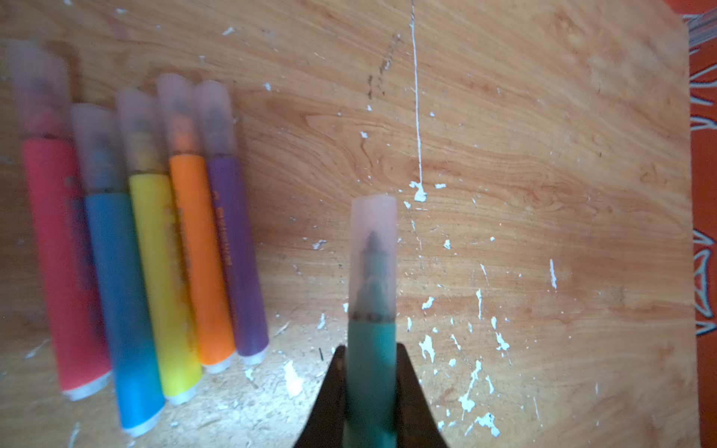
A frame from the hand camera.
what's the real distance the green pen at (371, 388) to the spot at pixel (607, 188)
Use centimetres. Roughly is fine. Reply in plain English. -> Taking depth into account, the green pen at (371, 388) and the spot at pixel (607, 188) are 38cm apart.
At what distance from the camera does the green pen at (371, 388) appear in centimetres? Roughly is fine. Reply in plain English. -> The green pen at (371, 388) appears at a camera distance of 7cm.
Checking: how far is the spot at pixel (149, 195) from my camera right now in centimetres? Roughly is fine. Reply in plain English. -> The camera depth at the spot at pixel (149, 195) is 11cm.
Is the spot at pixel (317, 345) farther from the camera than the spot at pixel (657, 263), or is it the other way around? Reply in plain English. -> Between the spot at pixel (317, 345) and the spot at pixel (657, 263), the greater distance from the camera belongs to the spot at pixel (657, 263).
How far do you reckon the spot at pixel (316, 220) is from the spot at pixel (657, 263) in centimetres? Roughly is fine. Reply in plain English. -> A straight line from the spot at pixel (316, 220) to the spot at pixel (657, 263) would be 48cm long.
